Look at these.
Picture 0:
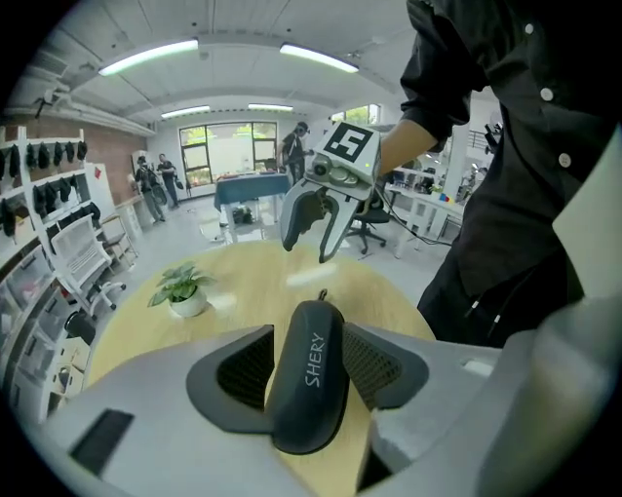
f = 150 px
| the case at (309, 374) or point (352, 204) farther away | point (352, 204) |
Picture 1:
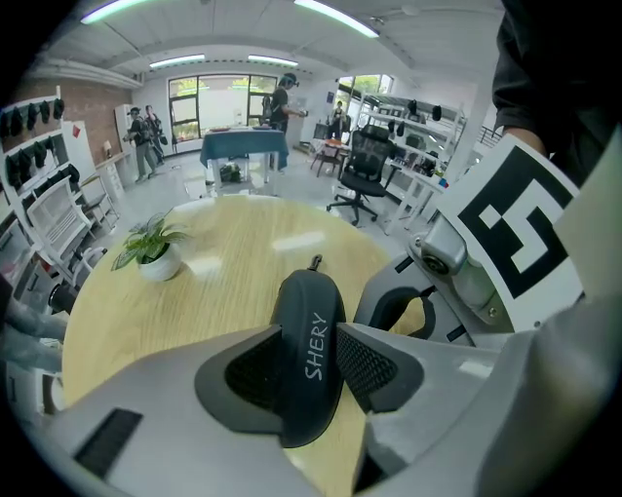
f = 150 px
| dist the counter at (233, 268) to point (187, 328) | 3.9 inches |
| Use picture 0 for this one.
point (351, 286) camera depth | 10.9 inches |
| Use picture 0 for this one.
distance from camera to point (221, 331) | 7.2 inches |
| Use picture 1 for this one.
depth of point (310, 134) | 194.0 inches |
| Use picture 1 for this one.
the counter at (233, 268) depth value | 7.7 inches |
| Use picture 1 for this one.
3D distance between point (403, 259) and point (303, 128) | 251.3 inches |
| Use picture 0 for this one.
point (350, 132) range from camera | 6.5 inches |
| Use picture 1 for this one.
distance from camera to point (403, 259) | 4.3 inches |
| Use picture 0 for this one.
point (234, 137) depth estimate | 163.3 inches |
